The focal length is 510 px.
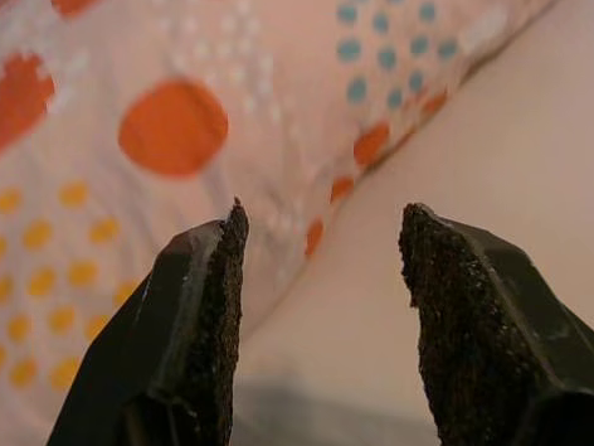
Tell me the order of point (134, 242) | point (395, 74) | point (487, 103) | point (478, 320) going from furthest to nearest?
point (487, 103)
point (395, 74)
point (134, 242)
point (478, 320)

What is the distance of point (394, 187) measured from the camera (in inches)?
14.06

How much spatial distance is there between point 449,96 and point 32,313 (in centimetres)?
31.0

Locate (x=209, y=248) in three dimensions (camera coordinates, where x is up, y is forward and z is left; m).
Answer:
(-0.004, 0.082, 0.014)

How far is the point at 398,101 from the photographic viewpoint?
320 millimetres

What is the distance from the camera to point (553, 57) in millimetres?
394

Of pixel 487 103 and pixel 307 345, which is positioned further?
pixel 487 103

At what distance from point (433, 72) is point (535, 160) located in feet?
0.30

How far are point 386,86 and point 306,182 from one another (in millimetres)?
78

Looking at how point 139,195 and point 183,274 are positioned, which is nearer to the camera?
point 183,274

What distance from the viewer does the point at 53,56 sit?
0.28 meters

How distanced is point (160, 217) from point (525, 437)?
222mm

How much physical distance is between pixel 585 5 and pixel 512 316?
1.482ft

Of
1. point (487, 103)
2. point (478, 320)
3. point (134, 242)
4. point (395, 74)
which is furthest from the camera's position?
point (487, 103)

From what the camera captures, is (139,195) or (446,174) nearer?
(139,195)

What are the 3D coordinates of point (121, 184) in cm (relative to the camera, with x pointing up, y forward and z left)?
(2.0, 26.0, 9.1)

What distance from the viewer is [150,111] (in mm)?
268

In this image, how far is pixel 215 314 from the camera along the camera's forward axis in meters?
0.07

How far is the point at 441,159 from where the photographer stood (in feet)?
1.19

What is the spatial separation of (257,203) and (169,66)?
9.0 cm

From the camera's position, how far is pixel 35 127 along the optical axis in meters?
0.27

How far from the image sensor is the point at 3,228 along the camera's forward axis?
0.26 m

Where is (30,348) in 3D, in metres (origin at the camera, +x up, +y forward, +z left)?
(-0.063, 0.256, 0.135)
